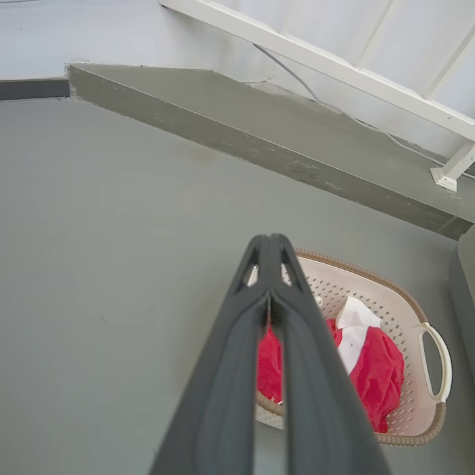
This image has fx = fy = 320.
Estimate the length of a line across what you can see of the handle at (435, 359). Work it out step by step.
Physical span ≈ 9.9 cm
Endpoints: (430, 325), (443, 402)
Span in pixels = sqrt((443 - 430)^2 + (402 - 325)^2) = 78 px
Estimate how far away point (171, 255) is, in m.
0.558
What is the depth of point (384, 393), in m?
0.401
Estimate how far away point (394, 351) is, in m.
0.428
